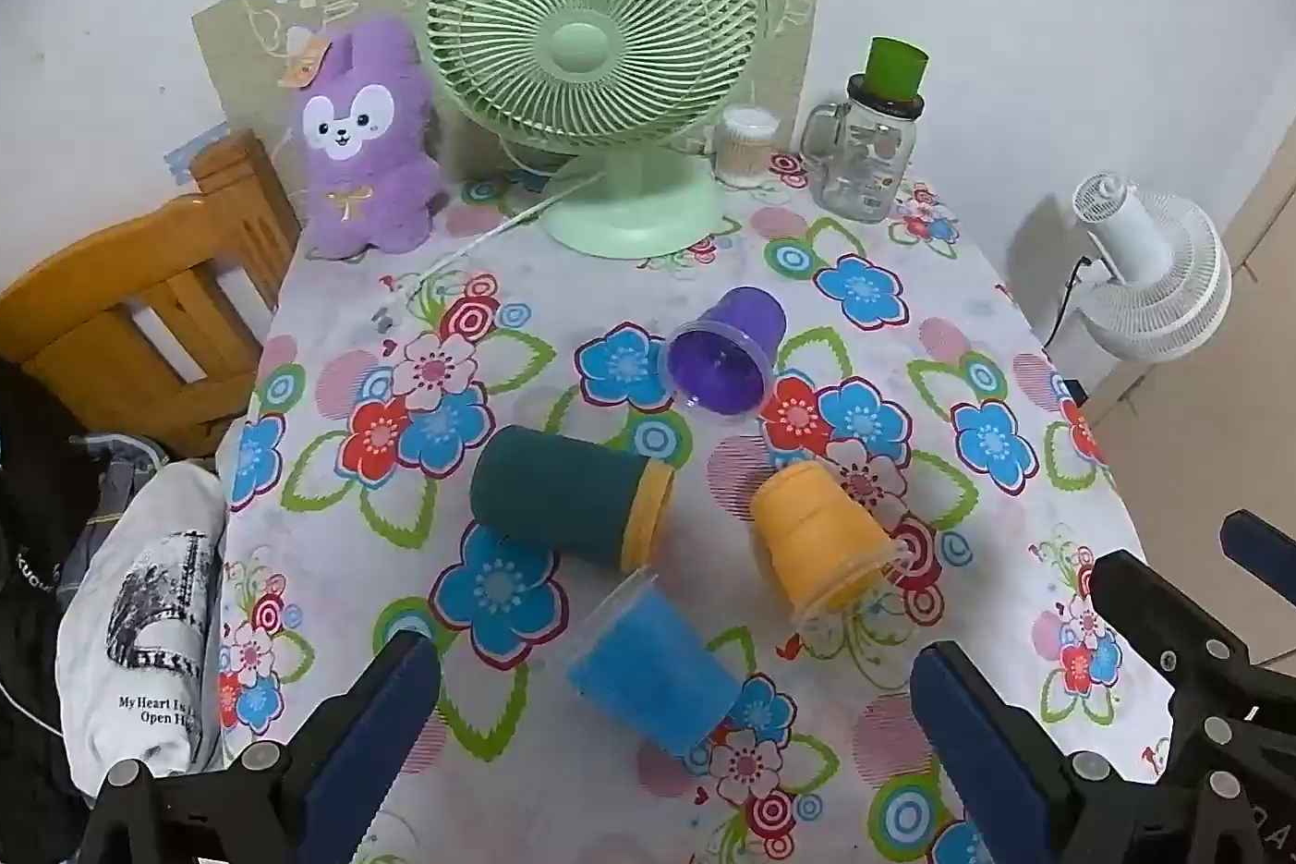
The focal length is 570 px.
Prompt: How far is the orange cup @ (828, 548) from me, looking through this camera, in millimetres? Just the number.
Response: 279

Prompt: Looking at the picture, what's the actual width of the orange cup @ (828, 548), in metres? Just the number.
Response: 0.061

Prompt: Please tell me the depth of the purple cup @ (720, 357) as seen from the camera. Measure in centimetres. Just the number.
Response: 37.9

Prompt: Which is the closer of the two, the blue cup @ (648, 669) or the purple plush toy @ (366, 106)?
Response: blue cup

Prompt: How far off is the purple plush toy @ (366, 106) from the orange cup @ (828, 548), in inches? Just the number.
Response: 18.9

